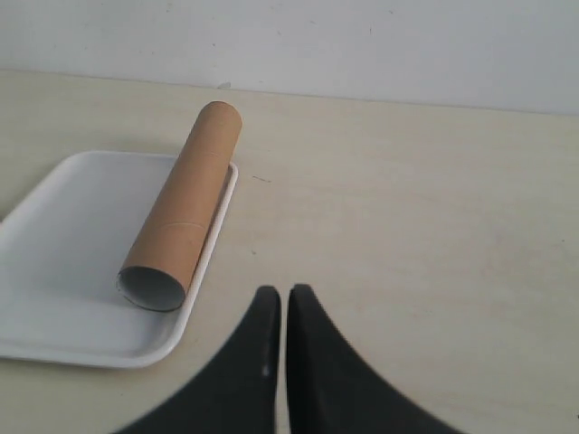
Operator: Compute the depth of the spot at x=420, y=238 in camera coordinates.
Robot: 407 mm
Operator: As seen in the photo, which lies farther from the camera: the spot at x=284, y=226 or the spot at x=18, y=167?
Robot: the spot at x=18, y=167
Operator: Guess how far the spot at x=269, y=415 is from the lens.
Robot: 64 mm
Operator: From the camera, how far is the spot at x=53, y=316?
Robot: 333 mm
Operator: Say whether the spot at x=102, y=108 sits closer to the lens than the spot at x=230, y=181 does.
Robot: no
